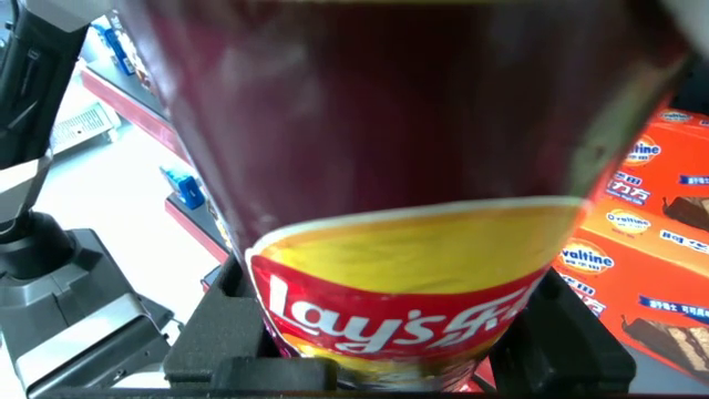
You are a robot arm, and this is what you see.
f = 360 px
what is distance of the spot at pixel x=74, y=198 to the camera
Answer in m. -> 1.95
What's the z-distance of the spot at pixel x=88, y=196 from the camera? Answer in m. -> 1.96
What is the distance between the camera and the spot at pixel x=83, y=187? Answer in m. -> 2.01
